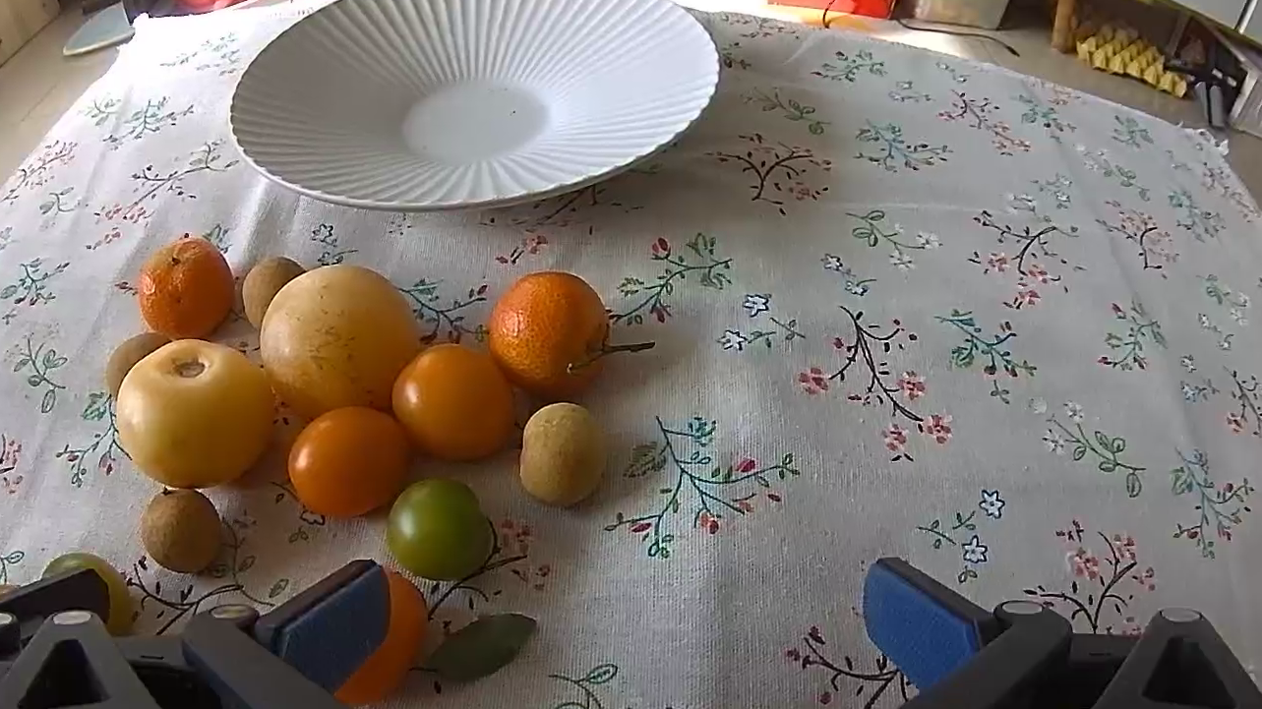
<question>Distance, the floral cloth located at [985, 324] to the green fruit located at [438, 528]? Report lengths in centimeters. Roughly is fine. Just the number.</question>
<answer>20</answer>
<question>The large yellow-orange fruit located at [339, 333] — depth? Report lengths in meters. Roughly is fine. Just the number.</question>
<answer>0.19</answer>
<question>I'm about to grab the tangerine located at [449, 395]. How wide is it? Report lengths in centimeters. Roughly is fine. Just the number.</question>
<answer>3</answer>
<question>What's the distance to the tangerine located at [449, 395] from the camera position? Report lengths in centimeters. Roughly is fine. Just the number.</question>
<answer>20</answer>
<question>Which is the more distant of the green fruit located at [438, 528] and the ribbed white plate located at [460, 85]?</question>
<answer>ribbed white plate</answer>
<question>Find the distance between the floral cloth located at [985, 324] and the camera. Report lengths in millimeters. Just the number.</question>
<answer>248</answer>
